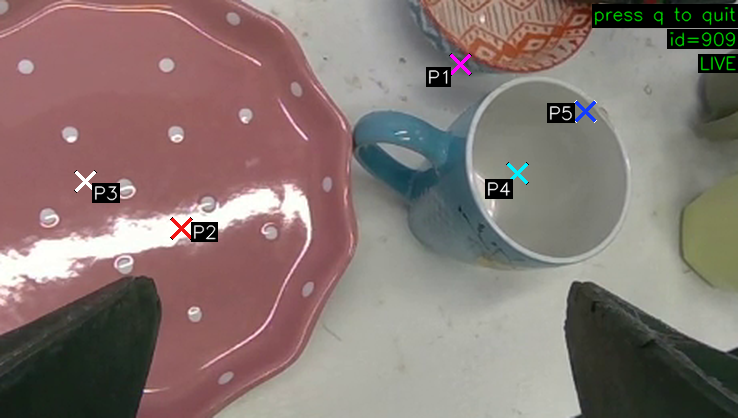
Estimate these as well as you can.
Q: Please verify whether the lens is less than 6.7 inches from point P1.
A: Nope.
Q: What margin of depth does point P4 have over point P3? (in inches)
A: Roughly 3.1 inches.
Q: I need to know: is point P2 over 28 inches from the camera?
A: Nope.
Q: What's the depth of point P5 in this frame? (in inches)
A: Around 12.1 inches.
